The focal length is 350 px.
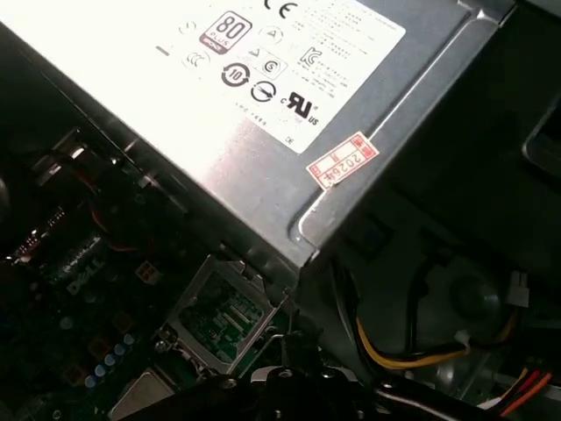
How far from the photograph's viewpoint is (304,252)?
2.74 inches

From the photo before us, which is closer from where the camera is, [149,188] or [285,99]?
[285,99]

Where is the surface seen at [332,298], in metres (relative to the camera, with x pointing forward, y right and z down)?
(0.213, 0.032, 0.051)

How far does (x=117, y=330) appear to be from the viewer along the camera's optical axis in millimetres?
201

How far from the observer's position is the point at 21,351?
0.203m

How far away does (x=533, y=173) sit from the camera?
0.257 ft

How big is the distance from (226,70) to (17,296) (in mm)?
205

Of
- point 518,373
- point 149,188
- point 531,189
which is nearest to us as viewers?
point 531,189

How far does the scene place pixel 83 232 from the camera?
0.222 metres

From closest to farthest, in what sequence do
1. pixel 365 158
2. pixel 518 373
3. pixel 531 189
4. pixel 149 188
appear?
pixel 365 158, pixel 531 189, pixel 518 373, pixel 149 188

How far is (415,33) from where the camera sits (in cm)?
8.3

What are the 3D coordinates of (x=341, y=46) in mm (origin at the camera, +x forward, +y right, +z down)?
(83, 15, -41)

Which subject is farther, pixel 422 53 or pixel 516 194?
pixel 516 194

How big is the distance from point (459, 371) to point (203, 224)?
17.9 centimetres

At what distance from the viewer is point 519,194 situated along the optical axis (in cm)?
15.2

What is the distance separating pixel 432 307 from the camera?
21.0 centimetres

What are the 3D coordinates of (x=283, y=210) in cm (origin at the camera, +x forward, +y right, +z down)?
(7.2, 0.1, -0.1)

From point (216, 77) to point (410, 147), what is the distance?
48 millimetres

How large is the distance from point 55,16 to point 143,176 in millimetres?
157

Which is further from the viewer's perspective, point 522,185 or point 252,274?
point 252,274

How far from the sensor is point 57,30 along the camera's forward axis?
0.089 metres

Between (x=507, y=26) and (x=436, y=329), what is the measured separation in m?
0.172

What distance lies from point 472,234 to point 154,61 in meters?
0.197
